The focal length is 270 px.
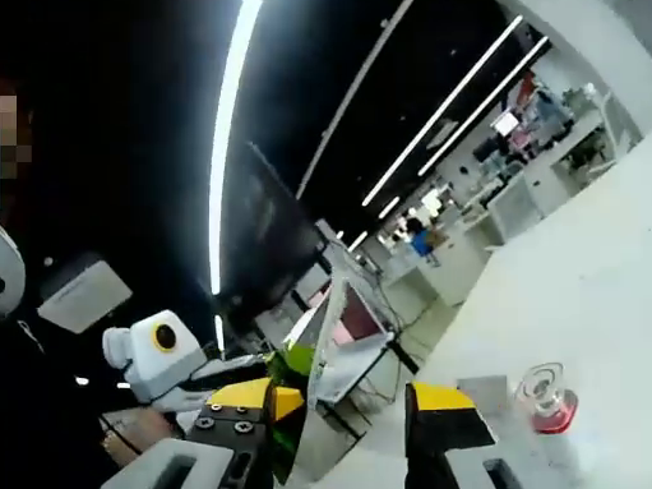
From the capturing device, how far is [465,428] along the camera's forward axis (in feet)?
0.199

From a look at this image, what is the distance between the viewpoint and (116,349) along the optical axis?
171 millimetres

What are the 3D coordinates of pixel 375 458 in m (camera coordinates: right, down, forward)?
(0.100, 0.433, 0.412)

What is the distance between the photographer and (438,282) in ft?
9.622

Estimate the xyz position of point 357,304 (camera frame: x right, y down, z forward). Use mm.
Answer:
(92, 173, 761)

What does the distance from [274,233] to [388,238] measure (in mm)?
4733

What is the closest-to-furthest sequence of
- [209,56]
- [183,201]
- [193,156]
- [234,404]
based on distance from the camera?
[234,404] → [209,56] → [193,156] → [183,201]

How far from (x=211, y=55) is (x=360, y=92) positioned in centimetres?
201.1

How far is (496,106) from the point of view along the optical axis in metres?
4.154

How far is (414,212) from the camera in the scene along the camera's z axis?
528.8 centimetres

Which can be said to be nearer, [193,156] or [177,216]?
[193,156]

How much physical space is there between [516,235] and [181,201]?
10.048 feet

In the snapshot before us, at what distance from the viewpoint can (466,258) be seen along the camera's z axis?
2540 millimetres

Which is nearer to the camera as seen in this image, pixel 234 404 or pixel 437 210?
pixel 234 404

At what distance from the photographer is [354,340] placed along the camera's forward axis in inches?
33.94

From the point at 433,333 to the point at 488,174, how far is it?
3.679 m

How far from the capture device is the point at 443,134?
192.38 inches
